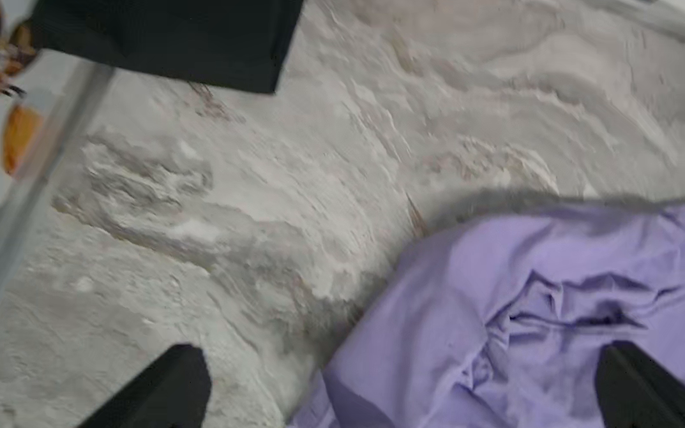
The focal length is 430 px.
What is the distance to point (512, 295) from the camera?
0.379m

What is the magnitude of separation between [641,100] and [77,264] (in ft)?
1.828

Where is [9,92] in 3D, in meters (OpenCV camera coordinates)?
(-0.261, -0.094, 0.371)

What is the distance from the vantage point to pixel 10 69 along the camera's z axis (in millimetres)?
362

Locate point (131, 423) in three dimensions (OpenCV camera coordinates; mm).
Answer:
(-34, 31, 84)

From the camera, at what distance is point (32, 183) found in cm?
39.3

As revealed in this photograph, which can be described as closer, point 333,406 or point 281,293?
point 333,406

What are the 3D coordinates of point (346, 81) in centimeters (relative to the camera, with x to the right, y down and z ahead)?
(0.5, -12.1, 40.2)

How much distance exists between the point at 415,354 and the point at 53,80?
38.4 cm

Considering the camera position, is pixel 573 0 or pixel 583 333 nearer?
pixel 583 333

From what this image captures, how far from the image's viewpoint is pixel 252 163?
387 millimetres

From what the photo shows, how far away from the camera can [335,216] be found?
389 mm

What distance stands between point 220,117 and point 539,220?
0.301m

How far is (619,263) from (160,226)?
0.416 metres

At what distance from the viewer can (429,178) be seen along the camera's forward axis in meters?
0.400

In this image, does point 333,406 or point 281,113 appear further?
point 281,113

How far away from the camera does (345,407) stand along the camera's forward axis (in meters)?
0.329

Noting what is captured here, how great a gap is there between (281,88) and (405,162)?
13.2cm

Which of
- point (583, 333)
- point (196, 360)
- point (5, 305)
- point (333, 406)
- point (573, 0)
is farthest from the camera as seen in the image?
point (573, 0)

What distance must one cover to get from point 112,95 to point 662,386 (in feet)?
1.360

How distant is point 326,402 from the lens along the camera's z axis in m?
0.324

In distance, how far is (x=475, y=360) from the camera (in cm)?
34.7

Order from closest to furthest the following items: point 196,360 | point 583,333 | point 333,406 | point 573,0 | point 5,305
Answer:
point 196,360 < point 333,406 < point 5,305 < point 583,333 < point 573,0
